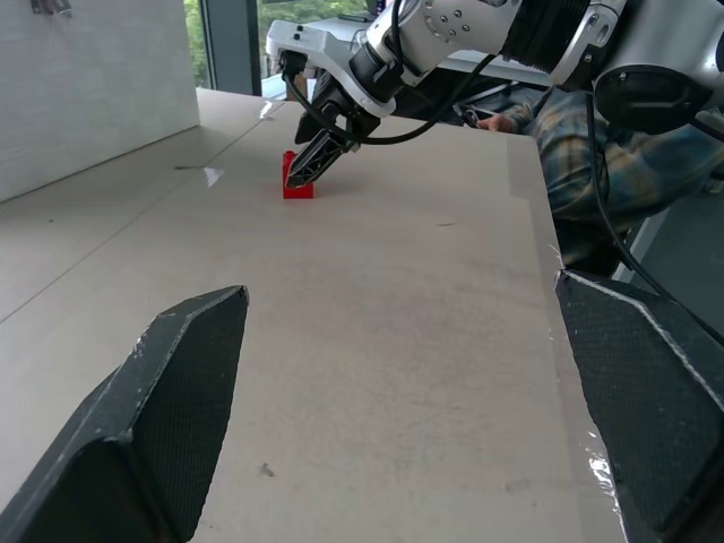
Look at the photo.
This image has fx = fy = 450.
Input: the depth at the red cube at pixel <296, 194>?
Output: 0.442 meters.
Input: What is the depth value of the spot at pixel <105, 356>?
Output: 0.274 meters.
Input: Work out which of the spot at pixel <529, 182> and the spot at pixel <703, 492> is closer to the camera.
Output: The spot at pixel <703, 492>.
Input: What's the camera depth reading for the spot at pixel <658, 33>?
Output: 0.282 meters.
